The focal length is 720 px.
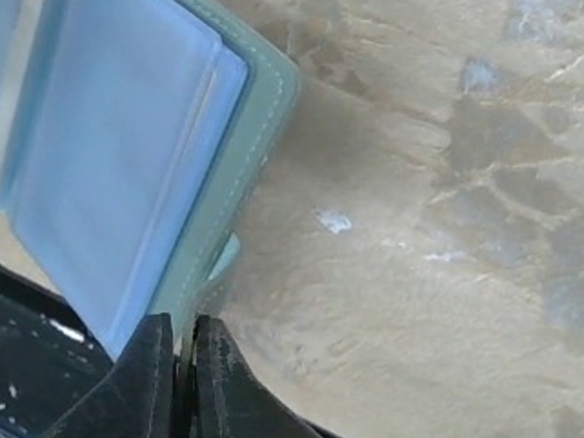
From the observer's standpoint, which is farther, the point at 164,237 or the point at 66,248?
the point at 66,248

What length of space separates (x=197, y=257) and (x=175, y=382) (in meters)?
0.06

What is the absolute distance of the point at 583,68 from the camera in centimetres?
17.5

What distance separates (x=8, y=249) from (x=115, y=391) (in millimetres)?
159

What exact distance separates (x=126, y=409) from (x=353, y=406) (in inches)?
5.93

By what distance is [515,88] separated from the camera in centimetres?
18.0

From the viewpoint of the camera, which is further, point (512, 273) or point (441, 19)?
point (512, 273)

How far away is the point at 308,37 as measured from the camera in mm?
185

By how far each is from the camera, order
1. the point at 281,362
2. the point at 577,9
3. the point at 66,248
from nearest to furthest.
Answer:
the point at 577,9, the point at 66,248, the point at 281,362

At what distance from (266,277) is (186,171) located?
0.202 feet

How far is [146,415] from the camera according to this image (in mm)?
89

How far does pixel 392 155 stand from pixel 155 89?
6.4 cm

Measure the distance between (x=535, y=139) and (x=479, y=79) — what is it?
20mm

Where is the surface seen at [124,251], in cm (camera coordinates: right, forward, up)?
(-4.4, 18.2, -0.9)

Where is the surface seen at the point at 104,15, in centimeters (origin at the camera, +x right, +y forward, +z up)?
(-4.7, 17.7, 5.1)

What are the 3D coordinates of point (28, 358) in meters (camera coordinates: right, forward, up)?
(-0.097, 0.252, -0.052)

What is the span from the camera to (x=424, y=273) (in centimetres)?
20.6

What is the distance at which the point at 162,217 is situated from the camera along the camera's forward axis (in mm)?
172

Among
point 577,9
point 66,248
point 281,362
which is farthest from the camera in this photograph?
point 281,362

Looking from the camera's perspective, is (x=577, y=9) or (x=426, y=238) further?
(x=426, y=238)

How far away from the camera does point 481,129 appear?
7.31 inches

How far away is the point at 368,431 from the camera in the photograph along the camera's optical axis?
234 mm

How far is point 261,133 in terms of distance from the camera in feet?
0.52
